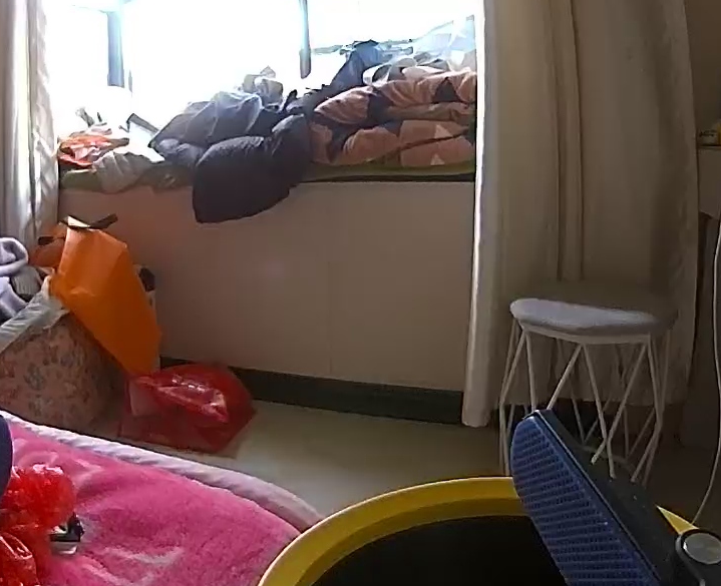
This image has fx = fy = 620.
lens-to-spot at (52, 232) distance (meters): 1.68
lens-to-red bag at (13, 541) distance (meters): 0.31
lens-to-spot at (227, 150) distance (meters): 1.60
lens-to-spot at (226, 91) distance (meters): 1.78
